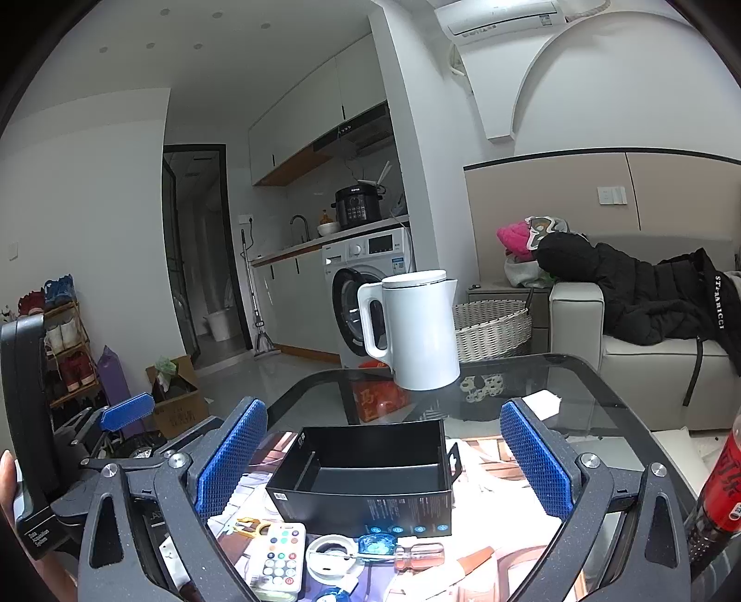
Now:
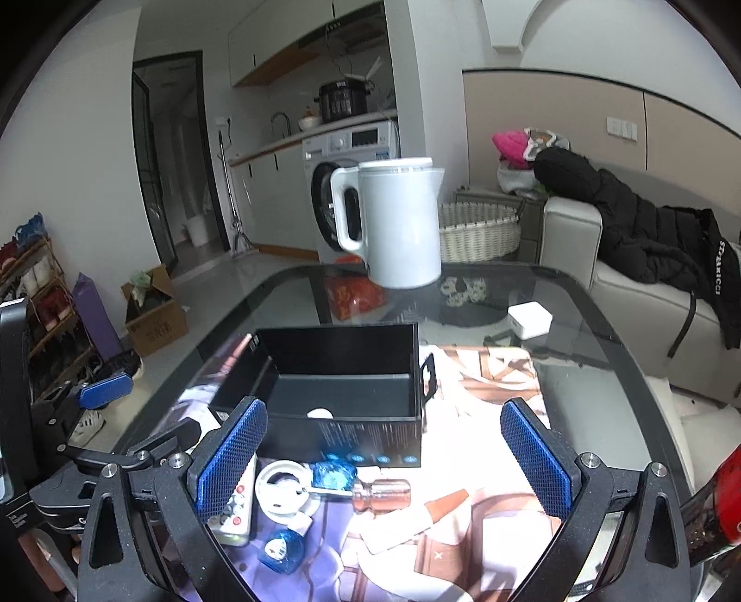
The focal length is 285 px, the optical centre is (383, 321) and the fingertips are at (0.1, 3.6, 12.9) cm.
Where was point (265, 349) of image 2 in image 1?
[310, 444]
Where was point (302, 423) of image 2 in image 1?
[348, 499]
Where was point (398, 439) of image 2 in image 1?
[433, 509]
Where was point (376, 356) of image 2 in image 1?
[407, 449]
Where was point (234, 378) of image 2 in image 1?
[284, 468]
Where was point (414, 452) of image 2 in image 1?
[445, 521]
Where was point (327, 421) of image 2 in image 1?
[373, 497]
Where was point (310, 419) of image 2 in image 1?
[356, 496]
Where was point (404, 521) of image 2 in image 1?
[440, 575]
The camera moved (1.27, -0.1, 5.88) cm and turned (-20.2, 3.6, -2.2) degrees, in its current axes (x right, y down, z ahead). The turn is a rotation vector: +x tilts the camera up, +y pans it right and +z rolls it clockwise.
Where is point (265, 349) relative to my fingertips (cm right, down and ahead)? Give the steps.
Same point in image 1: (310, 444)
Lens distortion: small
Corrected for the turn = (310, 444) rotated by (20.2, -3.6, 2.2) degrees = (295, 335)
Disparity in x = 295 − 265 = 30 px
Pixels from centre = 295 − 383 = -88 px
Depth = (focal length × move right − pixels from centre × move ahead) ÷ disparity = (285 × 1.27 − (-88) × 5.88) ÷ 30 = (361.95 − (-517.44)) ÷ 30 = 879.39 ÷ 30 = 29.3 cm
Right of the camera ≈ -13.0 cm
Down from the camera ≈ 3.1 cm
Offset = (right, down, depth) − fingertips = (-13.0, 3.1, 29.3) − (0.1, 3.6, 12.9) = (-13.1, -0.5, 16.4) cm
Would the fingertips close on that exact spot? no
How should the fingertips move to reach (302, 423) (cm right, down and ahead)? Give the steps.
Same point in image 1: (348, 499)
Lens distortion: too large to triangulate
Depth ≈ 18.8 cm
Right of the camera ≈ -5.8 cm
Down from the camera ≈ 7.3 cm
Offset = (right, down, depth) − fingertips = (-5.8, 7.3, 18.8) − (0.1, 3.6, 12.9) = (-5.9, 3.7, 5.9) cm
Would the fingertips close on that exact spot? no
